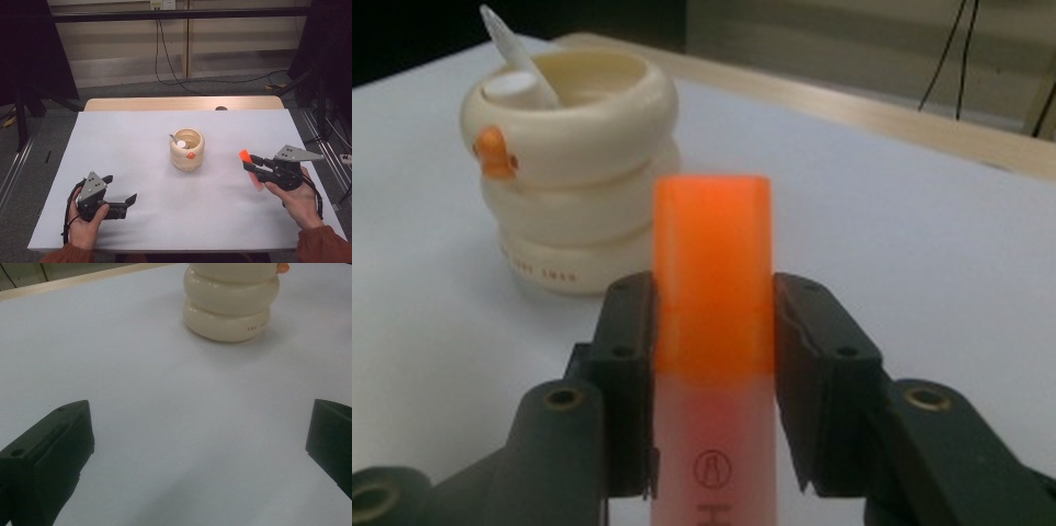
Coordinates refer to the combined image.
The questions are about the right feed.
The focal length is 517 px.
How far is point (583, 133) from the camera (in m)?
0.209
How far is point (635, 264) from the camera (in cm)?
25.6
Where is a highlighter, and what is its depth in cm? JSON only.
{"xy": [711, 356], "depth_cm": 8.5}
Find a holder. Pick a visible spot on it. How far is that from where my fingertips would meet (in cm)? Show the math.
Where the fingertips would meet: pixel (707, 313), depth ≈ 11.2 cm
Holder: pixel (568, 166), depth ≈ 21.4 cm
Forward = object depth - fingertip depth = 21.4 - 11.2 = 10.2 cm
Right of the fingertips ≈ -4.9 cm
Down from the fingertips ≈ -5.5 cm
Distance = sqrt(forward^2 + right^2 + down^2) = sqrt(10.2^2 + (-4.9)^2 + (-5.5)^2) = 12.6 cm
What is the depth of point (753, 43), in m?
1.587
